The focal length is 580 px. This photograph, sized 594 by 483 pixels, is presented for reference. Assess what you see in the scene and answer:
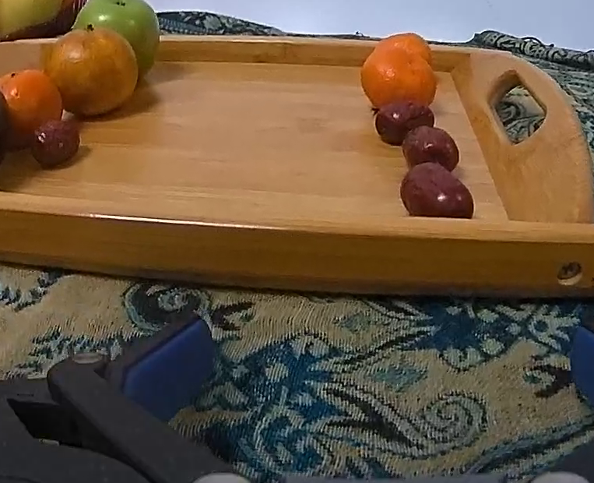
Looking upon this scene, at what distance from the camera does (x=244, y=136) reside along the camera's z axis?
27.8cm

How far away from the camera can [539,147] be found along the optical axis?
0.222 m

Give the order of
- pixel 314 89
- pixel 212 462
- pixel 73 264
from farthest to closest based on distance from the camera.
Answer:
1. pixel 314 89
2. pixel 73 264
3. pixel 212 462

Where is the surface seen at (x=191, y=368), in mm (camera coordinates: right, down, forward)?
(-23, 27, 119)

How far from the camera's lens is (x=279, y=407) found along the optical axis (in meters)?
0.152

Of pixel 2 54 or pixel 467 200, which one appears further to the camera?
pixel 2 54

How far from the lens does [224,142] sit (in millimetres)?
273

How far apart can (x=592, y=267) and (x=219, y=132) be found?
18.7 cm

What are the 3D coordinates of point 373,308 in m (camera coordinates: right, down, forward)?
(0.024, 0.021, 0.183)

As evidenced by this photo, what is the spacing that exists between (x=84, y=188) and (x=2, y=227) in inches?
1.98

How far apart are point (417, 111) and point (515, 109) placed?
9.2cm

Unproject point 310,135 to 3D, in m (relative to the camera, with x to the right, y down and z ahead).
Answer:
(0.006, -0.052, 0.280)

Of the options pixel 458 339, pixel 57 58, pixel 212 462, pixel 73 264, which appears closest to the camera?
pixel 212 462

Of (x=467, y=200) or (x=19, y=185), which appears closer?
(x=467, y=200)

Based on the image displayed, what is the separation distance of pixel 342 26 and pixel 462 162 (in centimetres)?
50.5

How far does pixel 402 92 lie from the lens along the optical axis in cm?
28.6

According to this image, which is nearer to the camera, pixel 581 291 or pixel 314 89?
pixel 581 291

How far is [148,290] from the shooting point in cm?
19.2

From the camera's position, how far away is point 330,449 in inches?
5.53

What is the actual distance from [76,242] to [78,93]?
0.128 metres

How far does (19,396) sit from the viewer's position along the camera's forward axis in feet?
0.279

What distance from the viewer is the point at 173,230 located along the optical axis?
18.0 centimetres

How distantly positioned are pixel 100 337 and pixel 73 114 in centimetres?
17.9
